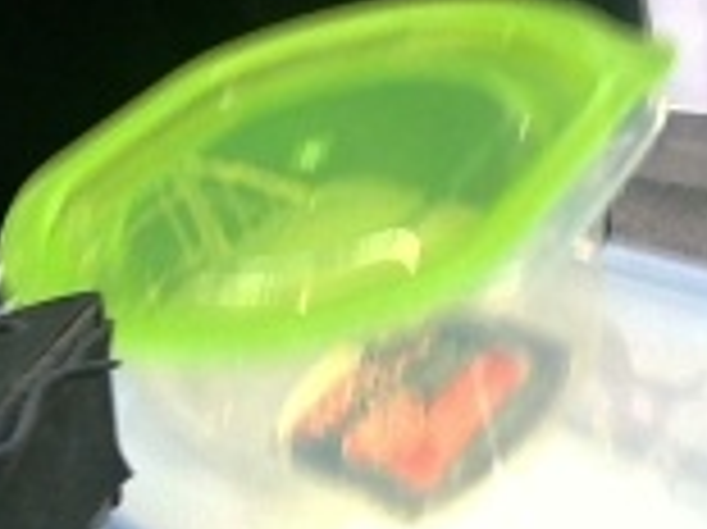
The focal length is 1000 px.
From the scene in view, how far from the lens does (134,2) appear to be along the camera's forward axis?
1.265 metres

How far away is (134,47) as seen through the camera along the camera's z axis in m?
1.283

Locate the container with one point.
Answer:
(353,253)

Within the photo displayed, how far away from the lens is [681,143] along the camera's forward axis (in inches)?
72.16

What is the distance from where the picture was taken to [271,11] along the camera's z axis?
1381 mm
